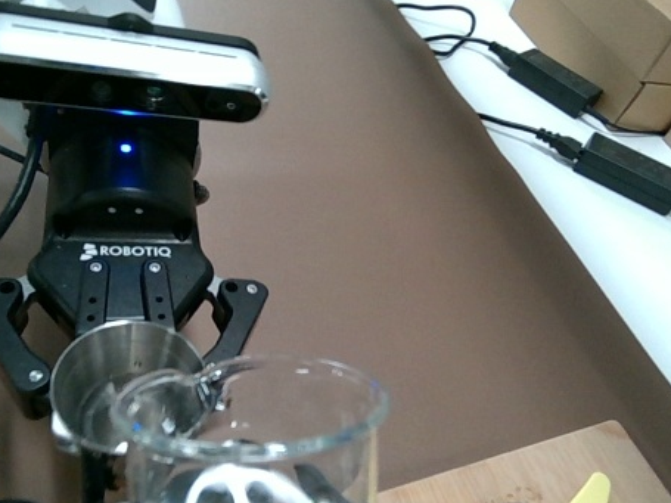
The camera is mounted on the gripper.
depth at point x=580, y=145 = 24.5 in
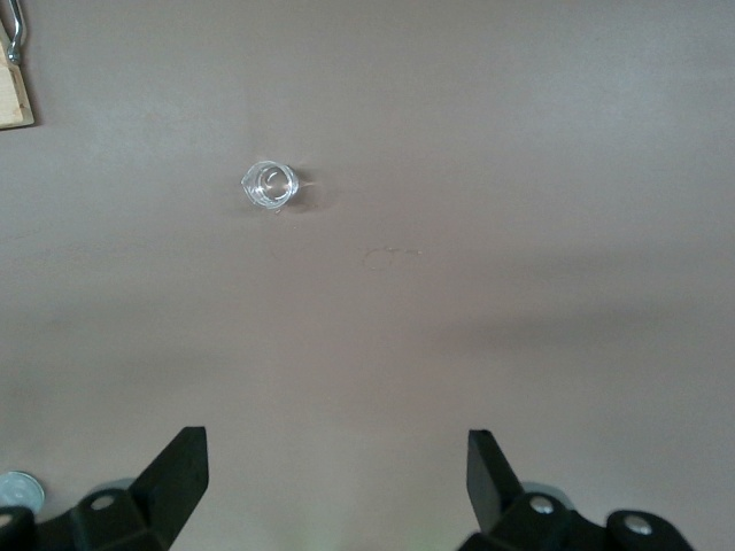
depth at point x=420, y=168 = 20.0 in
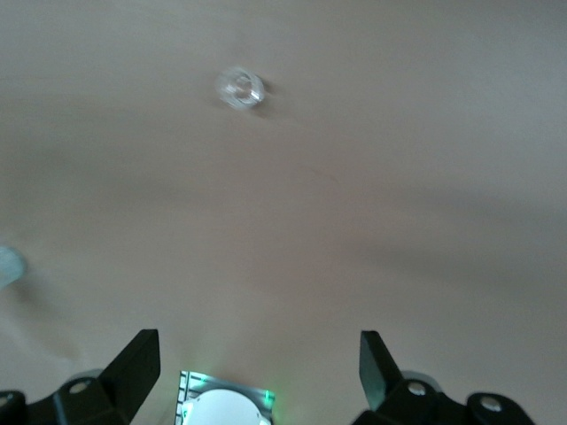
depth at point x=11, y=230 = 24.3 in
